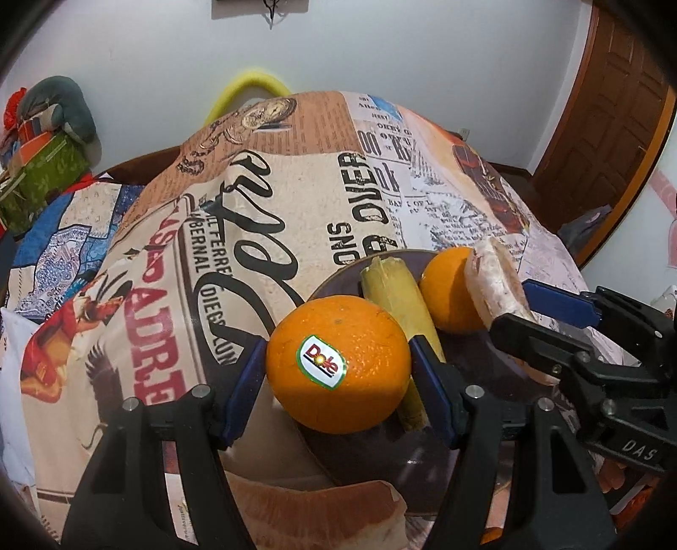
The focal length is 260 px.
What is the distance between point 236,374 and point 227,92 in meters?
1.266

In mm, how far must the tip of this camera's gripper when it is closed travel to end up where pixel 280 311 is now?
72

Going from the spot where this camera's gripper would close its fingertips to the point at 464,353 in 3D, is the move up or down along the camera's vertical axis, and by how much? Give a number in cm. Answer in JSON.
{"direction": "down", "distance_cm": 2.4}

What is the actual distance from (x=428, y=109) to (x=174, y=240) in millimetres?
1518

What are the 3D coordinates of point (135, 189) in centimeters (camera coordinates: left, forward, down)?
(57.8, 54.4, -23.7)

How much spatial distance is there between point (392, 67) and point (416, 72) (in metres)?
0.141

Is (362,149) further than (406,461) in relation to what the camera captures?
Yes

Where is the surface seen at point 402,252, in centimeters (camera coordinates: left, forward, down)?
(-5.2, 20.7, -1.7)

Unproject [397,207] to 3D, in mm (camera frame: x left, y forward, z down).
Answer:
(-68, 295, -77)

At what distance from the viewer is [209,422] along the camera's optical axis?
0.062 meters

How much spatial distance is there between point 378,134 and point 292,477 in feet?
1.426

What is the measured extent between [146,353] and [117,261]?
0.140 meters

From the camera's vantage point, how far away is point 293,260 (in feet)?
0.738

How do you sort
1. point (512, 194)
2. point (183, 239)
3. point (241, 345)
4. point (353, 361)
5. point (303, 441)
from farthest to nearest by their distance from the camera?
1. point (512, 194)
2. point (183, 239)
3. point (241, 345)
4. point (303, 441)
5. point (353, 361)

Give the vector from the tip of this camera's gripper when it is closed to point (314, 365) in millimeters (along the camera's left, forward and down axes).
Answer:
(9, -42, -2)

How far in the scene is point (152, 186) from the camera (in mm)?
337

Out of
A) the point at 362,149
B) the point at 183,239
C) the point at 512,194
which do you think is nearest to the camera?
the point at 183,239

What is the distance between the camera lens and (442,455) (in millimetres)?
122

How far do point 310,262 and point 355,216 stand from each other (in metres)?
0.072

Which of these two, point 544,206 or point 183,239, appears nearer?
point 183,239

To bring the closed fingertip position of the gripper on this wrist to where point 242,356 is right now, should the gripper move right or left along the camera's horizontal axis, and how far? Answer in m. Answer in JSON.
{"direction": "left", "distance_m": 0.038}

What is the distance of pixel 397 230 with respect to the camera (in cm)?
27.0

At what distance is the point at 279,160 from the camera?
0.977 feet

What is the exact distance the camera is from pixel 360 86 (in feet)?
3.432

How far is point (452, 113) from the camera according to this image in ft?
4.088

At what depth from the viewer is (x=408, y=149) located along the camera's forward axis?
0.376 metres

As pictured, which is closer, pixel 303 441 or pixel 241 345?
pixel 303 441
